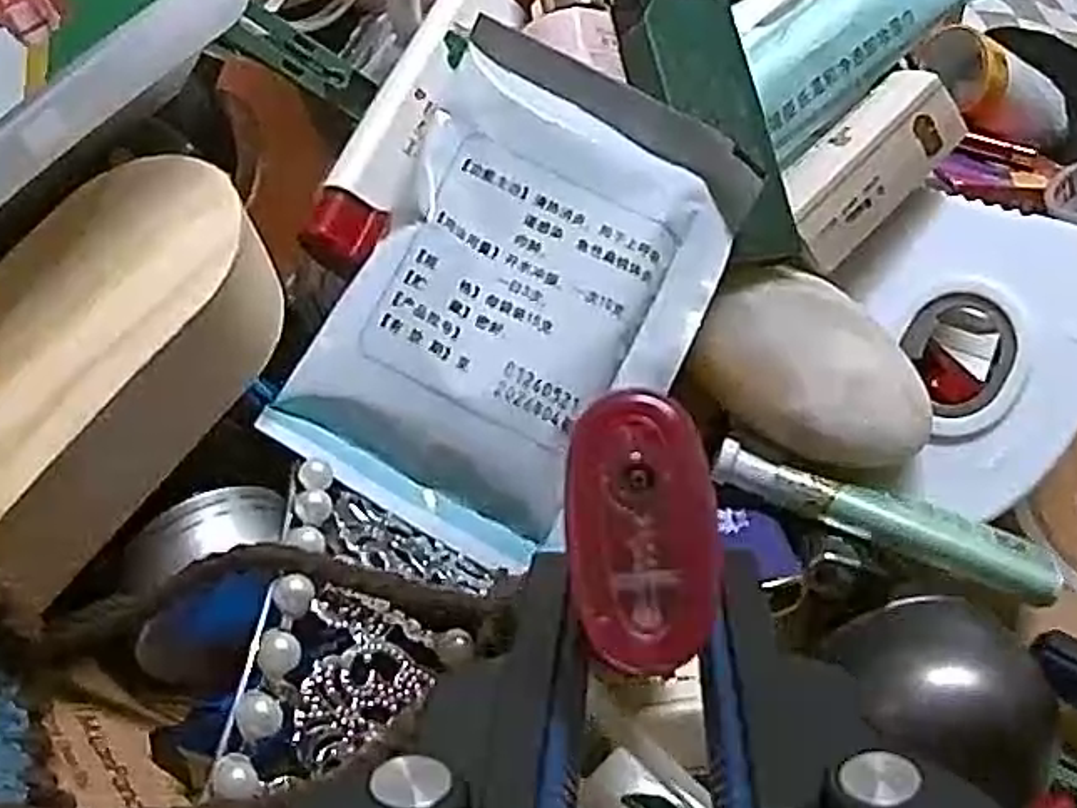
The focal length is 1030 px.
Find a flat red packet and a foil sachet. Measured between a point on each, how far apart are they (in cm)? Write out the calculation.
Flat red packet: pixel (632, 536), depth ≈ 9.6 cm
Foil sachet: pixel (529, 281), depth ≈ 19.3 cm
Gap in the image plane ≈ 3.4 cm
Depth gap = 19.3 - 9.6 = 9.7 cm
Straight-line distance = sqrt(gap in the image plane^2 + depth gap^2) = sqrt(3.4^2 + 9.7^2) = 10.3 cm
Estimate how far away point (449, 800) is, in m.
0.076
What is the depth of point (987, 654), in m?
0.186
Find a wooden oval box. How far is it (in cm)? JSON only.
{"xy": [61, 382], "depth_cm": 13.8}
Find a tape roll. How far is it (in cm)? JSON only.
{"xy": [980, 348], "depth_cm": 24.0}
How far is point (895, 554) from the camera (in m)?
0.209
